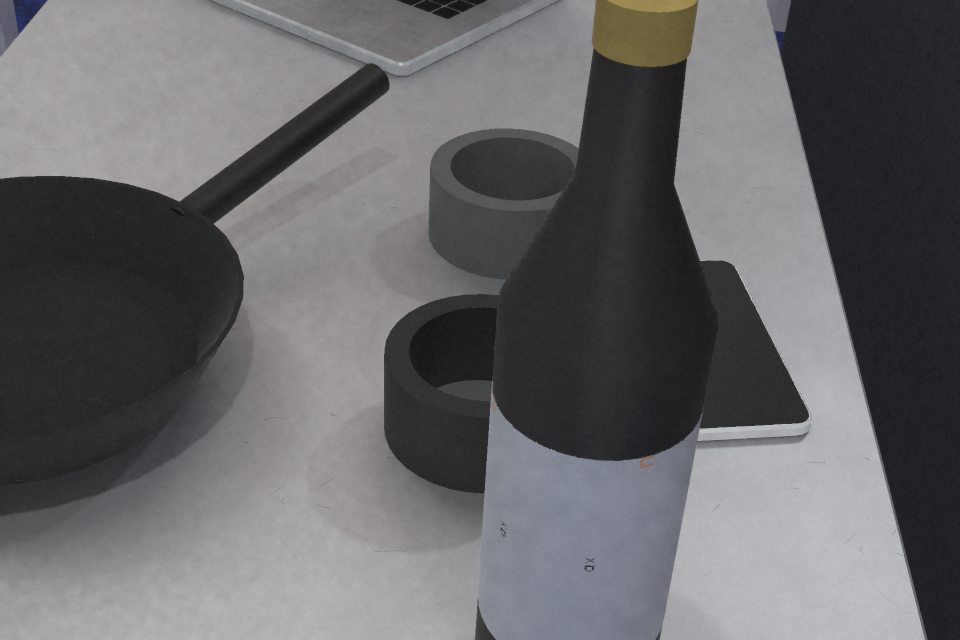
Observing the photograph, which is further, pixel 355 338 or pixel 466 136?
pixel 466 136

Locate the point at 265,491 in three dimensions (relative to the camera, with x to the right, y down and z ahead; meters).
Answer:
(-0.103, 0.083, 0.653)

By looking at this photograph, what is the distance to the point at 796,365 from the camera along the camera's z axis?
2.473ft

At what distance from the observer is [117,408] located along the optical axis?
69.1 centimetres

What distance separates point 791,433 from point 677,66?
13.50 inches

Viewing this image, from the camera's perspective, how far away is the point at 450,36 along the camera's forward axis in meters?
1.054

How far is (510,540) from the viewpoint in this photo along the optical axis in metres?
0.498

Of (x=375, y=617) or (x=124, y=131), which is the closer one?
(x=375, y=617)

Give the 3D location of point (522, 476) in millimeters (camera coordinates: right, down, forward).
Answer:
(15, 55, 476)

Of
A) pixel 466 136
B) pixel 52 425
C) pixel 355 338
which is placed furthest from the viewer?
pixel 466 136

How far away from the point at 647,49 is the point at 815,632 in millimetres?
313

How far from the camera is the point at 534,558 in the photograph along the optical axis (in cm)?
49.3

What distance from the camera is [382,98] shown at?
38.98 inches

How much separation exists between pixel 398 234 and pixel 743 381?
0.789 feet

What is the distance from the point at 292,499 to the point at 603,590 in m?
0.205

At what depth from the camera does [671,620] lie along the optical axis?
0.599 metres

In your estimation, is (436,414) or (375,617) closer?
(375,617)

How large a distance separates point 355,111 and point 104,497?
314 millimetres

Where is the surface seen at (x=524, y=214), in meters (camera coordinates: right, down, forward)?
(0.026, -0.061, 0.782)

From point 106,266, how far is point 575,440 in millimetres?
427

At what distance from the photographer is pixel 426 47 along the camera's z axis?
1036 mm

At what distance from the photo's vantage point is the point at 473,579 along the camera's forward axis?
24.14 inches

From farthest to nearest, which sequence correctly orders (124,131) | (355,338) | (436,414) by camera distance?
(124,131) → (355,338) → (436,414)
